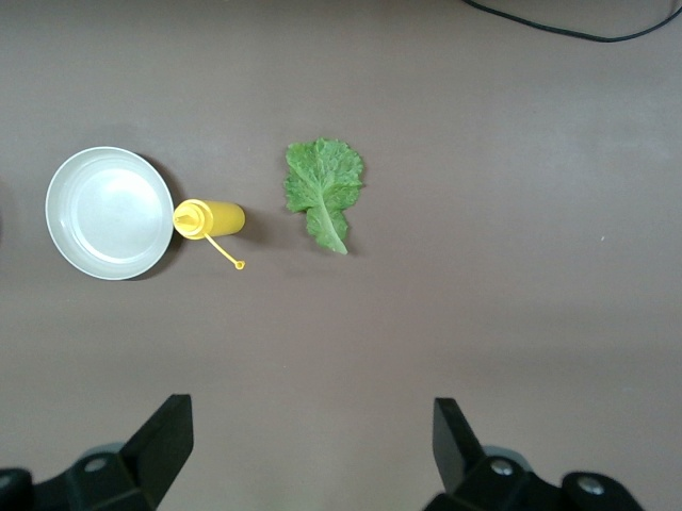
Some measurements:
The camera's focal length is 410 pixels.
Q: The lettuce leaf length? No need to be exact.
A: about 16 cm
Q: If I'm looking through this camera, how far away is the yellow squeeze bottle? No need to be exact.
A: about 49 cm
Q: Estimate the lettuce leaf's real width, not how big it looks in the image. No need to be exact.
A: about 11 cm
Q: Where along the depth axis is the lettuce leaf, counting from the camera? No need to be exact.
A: about 59 cm
